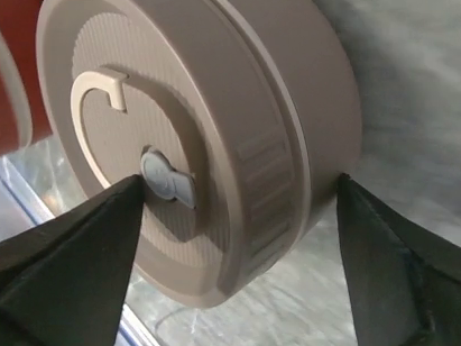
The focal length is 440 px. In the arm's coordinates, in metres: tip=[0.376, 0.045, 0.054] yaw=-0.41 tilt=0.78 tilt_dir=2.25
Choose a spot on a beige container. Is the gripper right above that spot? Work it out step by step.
Beige container: pixel (194, 73)
Spot straight below the gripper: (238, 188)
Gap right in the picture: about 0.007 m (measured in the arm's xy plane; from this camera angle, the point appears left of the landing spot)
Gap up in the picture: about 0.050 m
Picture right, in the arm's axes = (cos(yaw), sin(yaw)) = (cos(-0.41), sin(-0.41)) = (0.917, -0.399)
Picture up, in the arm's axes = (-sin(yaw), cos(yaw)) = (0.399, 0.917)
Move = gap right * picture right + gap up * picture up = 0.007 * (0.917, -0.399) + 0.050 * (0.399, 0.917) = (0.026, 0.043) m
New position = tip + move = (0.376, 0.045) + (0.026, 0.043) = (0.402, 0.088) m
Distance to move = sqrt(0.026^2 + 0.043^2) = 0.050 m
Lined up (within 0.02 m)? 0.050 >= 0.02, so no
